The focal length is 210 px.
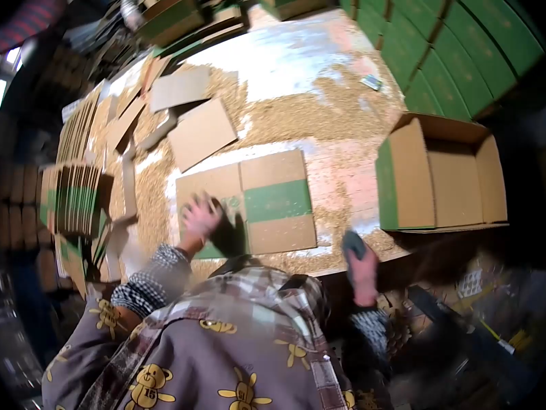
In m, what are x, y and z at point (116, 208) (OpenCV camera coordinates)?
(-0.602, 0.012, 0.642)

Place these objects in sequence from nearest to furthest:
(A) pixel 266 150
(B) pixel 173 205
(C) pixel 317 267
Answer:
(C) pixel 317 267, (A) pixel 266 150, (B) pixel 173 205

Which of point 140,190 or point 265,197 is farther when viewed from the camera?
point 140,190

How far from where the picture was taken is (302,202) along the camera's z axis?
1.812ft

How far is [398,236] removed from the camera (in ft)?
1.616

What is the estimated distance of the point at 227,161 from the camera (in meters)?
0.609

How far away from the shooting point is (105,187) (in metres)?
0.624

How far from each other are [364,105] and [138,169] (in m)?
0.838

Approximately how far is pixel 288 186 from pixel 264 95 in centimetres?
30.8

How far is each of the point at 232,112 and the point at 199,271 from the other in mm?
515

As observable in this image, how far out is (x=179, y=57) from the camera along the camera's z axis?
695 millimetres

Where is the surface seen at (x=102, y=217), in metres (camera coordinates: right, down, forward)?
(-0.665, 0.048, 0.617)

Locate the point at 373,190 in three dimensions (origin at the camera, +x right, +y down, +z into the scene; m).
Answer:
(0.269, -0.040, 0.516)

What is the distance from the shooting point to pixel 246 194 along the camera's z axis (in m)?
0.593

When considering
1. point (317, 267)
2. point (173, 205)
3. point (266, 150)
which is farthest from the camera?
point (173, 205)

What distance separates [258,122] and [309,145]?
17.5 centimetres

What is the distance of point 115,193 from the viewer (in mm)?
641

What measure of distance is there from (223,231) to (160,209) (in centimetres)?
65.1

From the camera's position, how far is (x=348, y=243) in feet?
1.382

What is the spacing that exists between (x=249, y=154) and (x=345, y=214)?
321 mm

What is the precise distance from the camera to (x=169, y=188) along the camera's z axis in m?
0.660

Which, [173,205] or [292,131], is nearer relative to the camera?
[292,131]

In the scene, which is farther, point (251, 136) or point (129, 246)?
point (129, 246)
